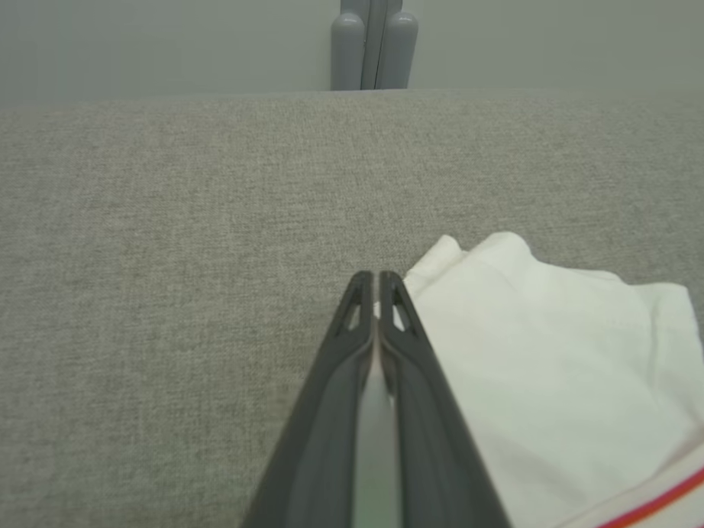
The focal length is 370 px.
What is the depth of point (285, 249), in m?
0.14
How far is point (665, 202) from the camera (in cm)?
16.8
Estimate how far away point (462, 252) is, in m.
0.14
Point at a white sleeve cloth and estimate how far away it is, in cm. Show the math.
Position in the image: (590, 394)
Edges: (526, 244), (635, 486)
Span in the image = √((635 - 526)² + (486 - 244)²) = 265 px
Actual span ≈ 8.3 cm
Depth = focal length · actual span / span in the image = 370 · 8.3 / 265 = 11.6 cm
